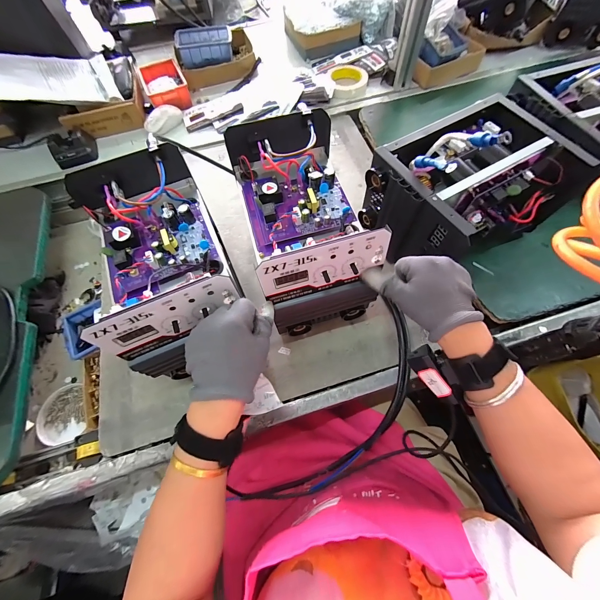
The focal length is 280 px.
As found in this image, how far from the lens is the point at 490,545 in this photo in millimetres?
218

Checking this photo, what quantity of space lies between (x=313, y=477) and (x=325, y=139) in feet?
1.700

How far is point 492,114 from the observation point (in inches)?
16.93

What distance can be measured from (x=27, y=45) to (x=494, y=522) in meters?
1.215

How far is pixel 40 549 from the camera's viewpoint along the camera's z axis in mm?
386

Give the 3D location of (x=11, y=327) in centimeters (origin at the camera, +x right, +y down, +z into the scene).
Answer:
(-47.9, 4.5, 45.7)

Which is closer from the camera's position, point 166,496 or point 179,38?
point 166,496

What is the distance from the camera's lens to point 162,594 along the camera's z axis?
22.8cm

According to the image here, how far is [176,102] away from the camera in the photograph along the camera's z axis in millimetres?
676

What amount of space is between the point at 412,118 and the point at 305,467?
33.50 inches

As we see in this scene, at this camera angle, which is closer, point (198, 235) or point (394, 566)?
point (394, 566)

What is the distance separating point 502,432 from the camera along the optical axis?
0.288m

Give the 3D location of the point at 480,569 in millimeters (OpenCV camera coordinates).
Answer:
(125, 186, 190)

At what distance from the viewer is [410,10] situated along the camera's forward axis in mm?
565

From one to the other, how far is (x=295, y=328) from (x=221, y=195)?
37.3 cm

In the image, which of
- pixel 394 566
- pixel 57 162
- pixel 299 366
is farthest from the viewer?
pixel 57 162

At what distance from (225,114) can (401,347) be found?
670mm

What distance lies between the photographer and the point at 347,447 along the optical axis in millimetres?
465

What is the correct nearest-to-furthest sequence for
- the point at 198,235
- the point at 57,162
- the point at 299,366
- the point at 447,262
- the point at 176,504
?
the point at 176,504 → the point at 447,262 → the point at 198,235 → the point at 299,366 → the point at 57,162

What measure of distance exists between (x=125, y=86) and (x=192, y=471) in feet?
2.841

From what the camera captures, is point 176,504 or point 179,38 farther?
point 179,38

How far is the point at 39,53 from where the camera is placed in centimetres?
67.0

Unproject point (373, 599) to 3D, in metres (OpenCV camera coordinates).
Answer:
(0.055, 0.223, 0.205)
